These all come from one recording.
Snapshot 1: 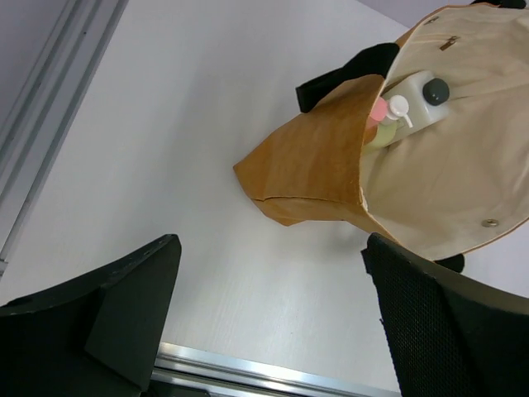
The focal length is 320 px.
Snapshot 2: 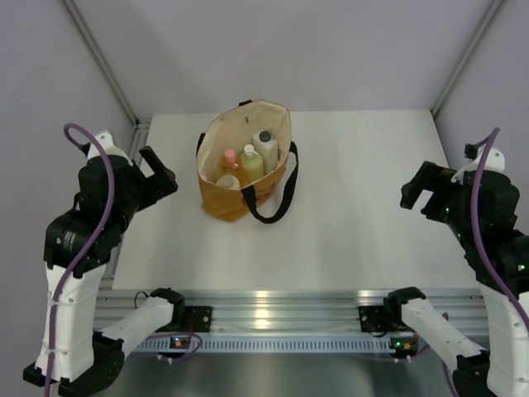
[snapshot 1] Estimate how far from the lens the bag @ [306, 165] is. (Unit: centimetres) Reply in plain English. About 33.5 centimeters from the camera.
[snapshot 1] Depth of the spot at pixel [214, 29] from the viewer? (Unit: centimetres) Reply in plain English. Depth: 55.1 centimeters.
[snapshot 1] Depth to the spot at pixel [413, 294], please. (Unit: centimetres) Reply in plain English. It's about 10.1 centimeters away.
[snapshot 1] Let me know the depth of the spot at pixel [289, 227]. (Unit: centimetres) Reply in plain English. Maybe 53.4 centimeters.
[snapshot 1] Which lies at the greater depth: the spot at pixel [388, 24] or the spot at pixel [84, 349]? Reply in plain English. The spot at pixel [388, 24].
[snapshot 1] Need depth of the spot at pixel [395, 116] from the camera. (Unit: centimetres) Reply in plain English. I'd estimate 43.2 centimeters.
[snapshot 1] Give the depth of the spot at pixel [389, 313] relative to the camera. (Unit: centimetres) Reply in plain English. About 12.1 centimeters.
